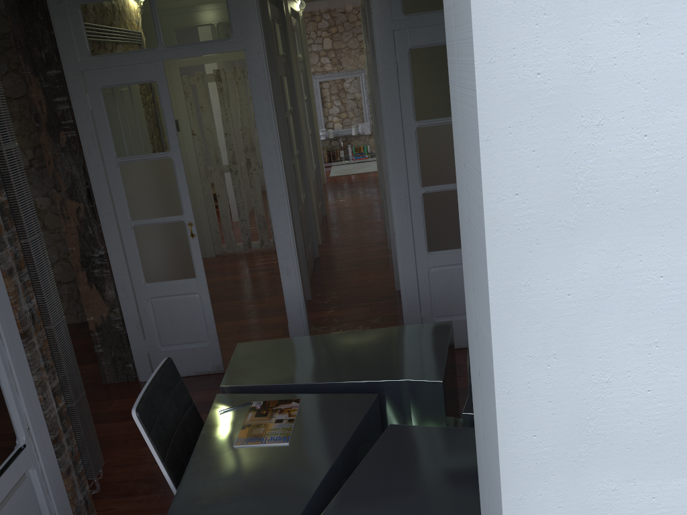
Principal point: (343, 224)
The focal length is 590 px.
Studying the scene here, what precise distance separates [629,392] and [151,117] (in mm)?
3401

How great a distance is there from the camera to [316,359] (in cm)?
291

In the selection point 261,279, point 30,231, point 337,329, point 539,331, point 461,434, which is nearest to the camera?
point 539,331

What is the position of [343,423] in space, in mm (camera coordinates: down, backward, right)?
(797, -2376, 1)

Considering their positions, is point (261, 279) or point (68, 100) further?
point (261, 279)

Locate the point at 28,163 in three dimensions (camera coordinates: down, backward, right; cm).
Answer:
(-53, -515, -273)

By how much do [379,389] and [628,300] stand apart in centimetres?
182

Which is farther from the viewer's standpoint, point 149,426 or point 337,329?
point 337,329

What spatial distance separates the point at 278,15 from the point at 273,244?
8.68 feet

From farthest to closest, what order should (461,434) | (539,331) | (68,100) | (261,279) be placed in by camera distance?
1. (261,279)
2. (68,100)
3. (461,434)
4. (539,331)

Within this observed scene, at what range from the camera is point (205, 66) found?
314 inches

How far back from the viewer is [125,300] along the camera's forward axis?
411 centimetres

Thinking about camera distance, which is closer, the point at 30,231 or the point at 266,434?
the point at 266,434

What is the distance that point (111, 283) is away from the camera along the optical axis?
4113 millimetres

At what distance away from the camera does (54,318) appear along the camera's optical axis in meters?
2.62

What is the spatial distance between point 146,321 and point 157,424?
6.55 feet

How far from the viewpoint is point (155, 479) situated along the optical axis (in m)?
3.22

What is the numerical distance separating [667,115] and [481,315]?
42 centimetres

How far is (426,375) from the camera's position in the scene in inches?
104

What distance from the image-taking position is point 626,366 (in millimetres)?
1017

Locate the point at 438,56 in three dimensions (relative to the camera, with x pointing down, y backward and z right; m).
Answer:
(-1.03, -3.66, 0.58)

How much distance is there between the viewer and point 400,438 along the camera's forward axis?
224 centimetres

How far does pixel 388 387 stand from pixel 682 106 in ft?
6.57
